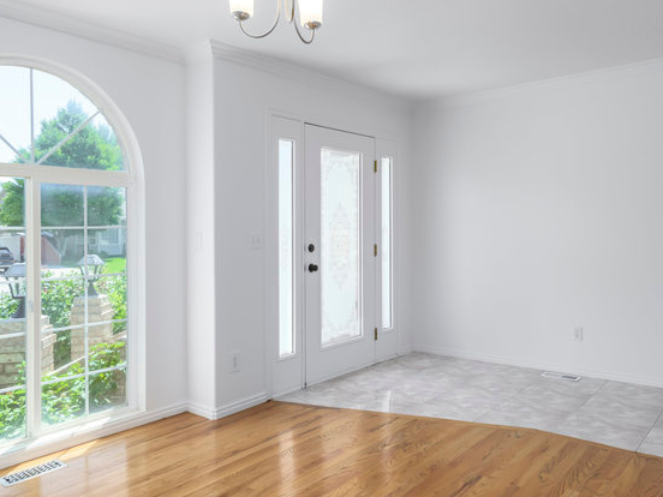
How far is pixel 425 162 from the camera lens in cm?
574

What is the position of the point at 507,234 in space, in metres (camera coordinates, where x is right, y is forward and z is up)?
(1.59, 5.23, 0.13)

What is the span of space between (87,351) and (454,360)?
3249 millimetres

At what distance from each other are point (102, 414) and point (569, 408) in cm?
311

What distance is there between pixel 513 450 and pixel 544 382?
151cm

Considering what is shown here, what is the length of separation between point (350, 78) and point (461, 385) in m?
2.67

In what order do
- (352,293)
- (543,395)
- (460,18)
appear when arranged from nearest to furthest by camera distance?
(460,18)
(543,395)
(352,293)

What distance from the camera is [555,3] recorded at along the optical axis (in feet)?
10.4

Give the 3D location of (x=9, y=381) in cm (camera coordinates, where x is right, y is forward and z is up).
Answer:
(-182, 335, -74)

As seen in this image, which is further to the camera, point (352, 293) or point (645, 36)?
point (352, 293)

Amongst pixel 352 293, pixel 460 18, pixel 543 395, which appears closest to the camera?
pixel 460 18

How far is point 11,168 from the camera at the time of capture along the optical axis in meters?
3.27

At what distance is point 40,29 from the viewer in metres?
3.34

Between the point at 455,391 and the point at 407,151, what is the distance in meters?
2.44

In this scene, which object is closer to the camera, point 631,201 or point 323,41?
point 323,41

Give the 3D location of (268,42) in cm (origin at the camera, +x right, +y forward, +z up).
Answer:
(-43, 389, 141)

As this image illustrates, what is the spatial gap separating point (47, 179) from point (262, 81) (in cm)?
165

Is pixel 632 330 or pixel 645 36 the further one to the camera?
pixel 632 330

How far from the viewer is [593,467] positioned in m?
3.11

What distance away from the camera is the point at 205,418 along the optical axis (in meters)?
4.03

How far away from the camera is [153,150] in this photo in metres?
3.91

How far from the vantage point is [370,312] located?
5.33 m

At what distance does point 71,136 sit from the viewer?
356 centimetres
